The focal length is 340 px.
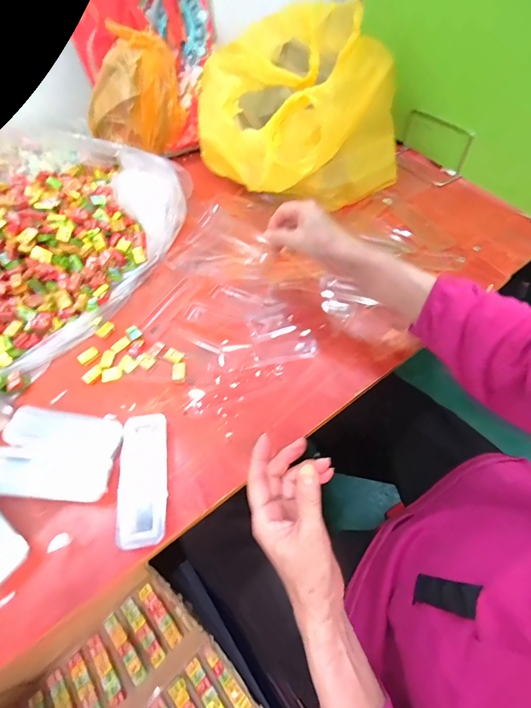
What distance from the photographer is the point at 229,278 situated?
55.5 cm

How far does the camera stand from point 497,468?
45.0 cm

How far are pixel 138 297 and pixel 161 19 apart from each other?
0.640m

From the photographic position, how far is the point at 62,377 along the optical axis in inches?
18.50

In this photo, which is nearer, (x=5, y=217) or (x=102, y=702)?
(x=5, y=217)

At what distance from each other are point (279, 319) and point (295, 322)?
25 mm

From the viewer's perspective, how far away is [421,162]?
2.415 feet

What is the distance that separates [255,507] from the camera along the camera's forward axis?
322mm

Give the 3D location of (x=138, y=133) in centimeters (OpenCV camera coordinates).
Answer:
(-27.6, -47.7, 73.7)

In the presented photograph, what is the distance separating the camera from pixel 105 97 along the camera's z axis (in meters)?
0.653

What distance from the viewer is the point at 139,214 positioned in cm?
58.0

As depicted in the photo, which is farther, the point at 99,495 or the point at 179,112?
the point at 179,112

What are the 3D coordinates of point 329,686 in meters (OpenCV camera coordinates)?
(0.052, 0.268, 0.274)

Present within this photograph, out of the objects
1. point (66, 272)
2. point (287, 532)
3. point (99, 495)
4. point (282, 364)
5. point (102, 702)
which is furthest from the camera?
point (102, 702)

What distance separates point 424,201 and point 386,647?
27.32 inches

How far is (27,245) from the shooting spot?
0.527 m

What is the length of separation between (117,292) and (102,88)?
433 millimetres

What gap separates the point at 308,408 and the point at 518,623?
0.261 metres

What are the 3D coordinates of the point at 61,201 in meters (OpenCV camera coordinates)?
(-0.355, -0.264, 0.591)

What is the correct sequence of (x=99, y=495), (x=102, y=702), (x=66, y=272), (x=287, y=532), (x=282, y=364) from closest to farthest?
(x=287, y=532), (x=99, y=495), (x=282, y=364), (x=66, y=272), (x=102, y=702)

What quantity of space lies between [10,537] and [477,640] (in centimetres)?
44.7

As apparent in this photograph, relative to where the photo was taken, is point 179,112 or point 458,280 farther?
point 179,112

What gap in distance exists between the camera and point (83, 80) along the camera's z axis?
29.09 inches
